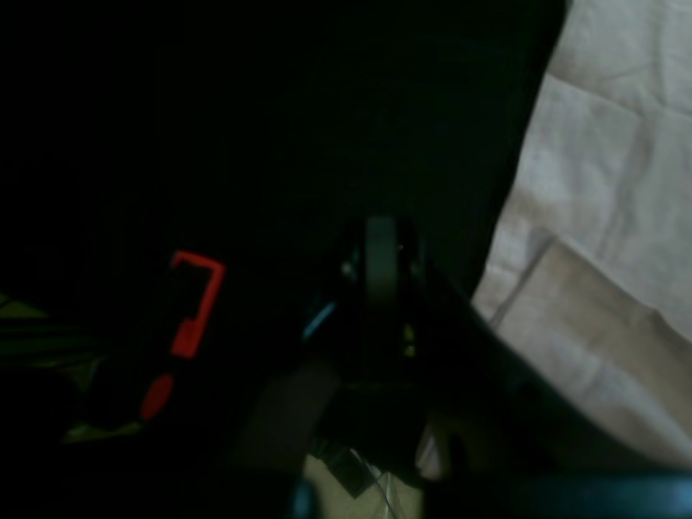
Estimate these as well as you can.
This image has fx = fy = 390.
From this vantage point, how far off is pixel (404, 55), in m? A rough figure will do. Roughly 0.23 metres from the viewpoint.
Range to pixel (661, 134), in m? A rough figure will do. That's 0.20 metres.
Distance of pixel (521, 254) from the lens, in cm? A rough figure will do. Depth: 20 centimetres.
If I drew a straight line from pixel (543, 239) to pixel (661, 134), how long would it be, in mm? They're about 88 millimetres apart.
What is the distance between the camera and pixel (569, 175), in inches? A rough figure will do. The camera is 8 inches from pixel (569, 175).
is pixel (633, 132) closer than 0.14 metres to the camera no
